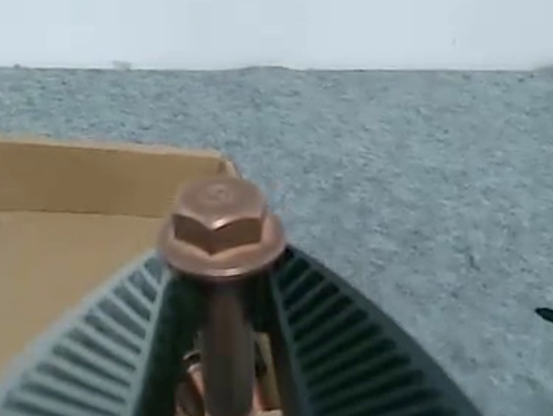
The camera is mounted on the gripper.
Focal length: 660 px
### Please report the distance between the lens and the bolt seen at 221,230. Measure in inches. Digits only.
4.4

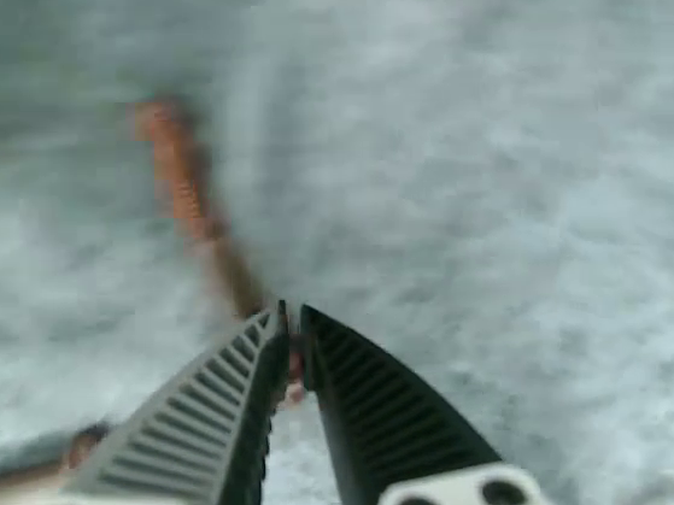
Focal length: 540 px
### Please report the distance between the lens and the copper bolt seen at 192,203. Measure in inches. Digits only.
4.6

